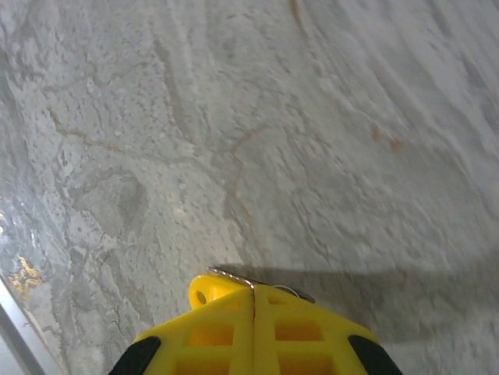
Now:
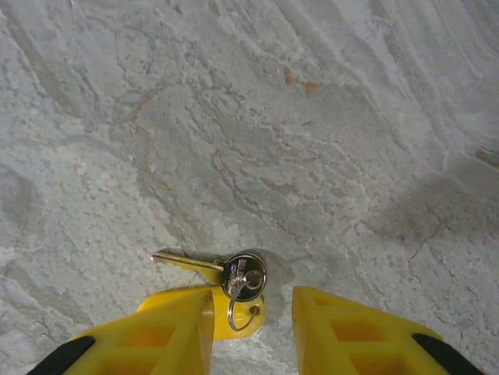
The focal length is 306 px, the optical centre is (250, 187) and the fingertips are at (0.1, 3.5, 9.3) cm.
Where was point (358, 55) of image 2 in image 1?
[449, 121]
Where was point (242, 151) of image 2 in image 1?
[320, 194]
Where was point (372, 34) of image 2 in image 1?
[467, 102]
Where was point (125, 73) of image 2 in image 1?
[235, 113]
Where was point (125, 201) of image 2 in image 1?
[209, 219]
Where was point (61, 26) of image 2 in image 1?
[199, 76]
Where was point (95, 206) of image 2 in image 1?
[185, 218]
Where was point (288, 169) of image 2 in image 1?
[363, 219]
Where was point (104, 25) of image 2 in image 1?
[229, 77]
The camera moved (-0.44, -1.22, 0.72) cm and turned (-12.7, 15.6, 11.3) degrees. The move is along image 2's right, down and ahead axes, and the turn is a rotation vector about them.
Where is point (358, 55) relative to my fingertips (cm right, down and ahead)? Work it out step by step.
Match in image 1: (449, 121)
Lens distortion: small
With the camera's turn undone = (449, 121) rotated by (12.7, -15.6, -11.3) degrees = (336, 29)
Parallax in y = 29 - 55 = -26 px
Pixels from centre = 29 - 187 = -158 px
Depth = (focal length * move down - pixels from centre * move ahead) / parallax = (306 * (-1.22) - (-158) * 0.72) / (-26) = (-373.32 - (-113.76)) / (-26) = -259.56 / (-26) = 10.0 cm
Right of the camera = (x - centre x) * depth / focal length = (358 - 250) * 10.0 / 306 = 3.5 cm
Down from the camera = (y - centre y) * depth / focal length = (55 - 187) * 10.0 / 306 = -4.3 cm
From the fingertips = (right, down, depth) - fingertips = (3.5, -4.3, 10.0) - (0.1, 3.5, 9.3) = (3.4, -7.8, 0.7) cm
Would the fingertips close on that exact spot? no
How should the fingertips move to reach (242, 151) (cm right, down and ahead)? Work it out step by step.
Match in image 1: (320, 194)
Lens distortion: small
With the camera's turn undone = (320, 194) rotated by (12.7, -15.6, -11.3) degrees = (230, 120)
Parallax in y = 120 - 151 = -31 px
Pixels from centre = 120 - 187 = -67 px
Depth = (focal length * move down - pixels from centre * move ahead) / parallax = (306 * (-1.22) - (-67) * 0.72) / (-31) = (-373.32 - (-48.24)) / (-31) = -325.08 / (-31) = 10.5 cm
Right of the camera = (x - centre x) * depth / focal length = (242 - 250) * 10.5 / 306 = -0.3 cm
Down from the camera = (y - centre y) * depth / focal length = (151 - 187) * 10.5 / 306 = -1.2 cm
From the fingertips = (right, down, depth) - fingertips = (-0.3, -1.2, 10.5) - (0.1, 3.5, 9.3) = (-0.4, -4.7, 1.2) cm
Would the fingertips close on that exact spot? no
